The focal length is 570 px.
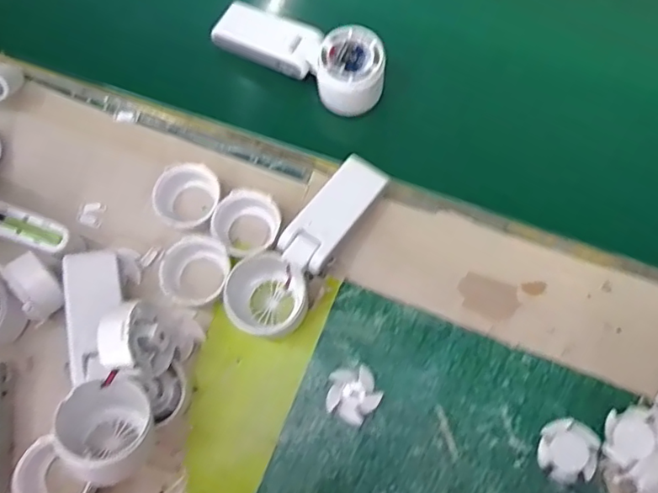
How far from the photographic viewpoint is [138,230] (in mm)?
473

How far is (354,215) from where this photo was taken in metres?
0.450

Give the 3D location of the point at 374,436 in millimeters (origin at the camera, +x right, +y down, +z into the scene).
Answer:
(33, 141, 426)

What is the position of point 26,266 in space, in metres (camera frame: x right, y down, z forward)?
(-0.226, 0.015, 0.427)

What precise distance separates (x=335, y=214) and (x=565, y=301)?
19.4 cm

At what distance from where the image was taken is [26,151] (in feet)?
1.655

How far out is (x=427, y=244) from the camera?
472mm

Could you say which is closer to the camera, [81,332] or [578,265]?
[81,332]

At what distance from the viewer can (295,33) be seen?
1.690ft

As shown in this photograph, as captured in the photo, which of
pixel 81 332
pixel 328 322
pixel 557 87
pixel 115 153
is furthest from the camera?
pixel 557 87

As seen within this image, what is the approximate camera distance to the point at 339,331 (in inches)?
17.62

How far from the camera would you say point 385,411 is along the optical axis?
43.0 cm

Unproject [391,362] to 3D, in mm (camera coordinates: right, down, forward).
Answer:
(48, 89, 441)

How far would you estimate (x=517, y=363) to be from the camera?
43.7cm

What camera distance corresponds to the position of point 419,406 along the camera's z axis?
43.1 centimetres

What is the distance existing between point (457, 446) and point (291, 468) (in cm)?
12.3

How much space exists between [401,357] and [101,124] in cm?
32.6

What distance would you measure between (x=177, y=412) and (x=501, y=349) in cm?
25.0

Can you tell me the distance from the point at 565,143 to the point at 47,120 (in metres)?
0.481

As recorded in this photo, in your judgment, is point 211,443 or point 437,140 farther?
point 437,140

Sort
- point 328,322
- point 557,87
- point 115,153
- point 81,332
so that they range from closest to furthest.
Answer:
point 81,332 < point 328,322 < point 115,153 < point 557,87

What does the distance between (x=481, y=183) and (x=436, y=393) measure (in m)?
0.239

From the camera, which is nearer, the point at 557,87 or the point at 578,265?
the point at 578,265
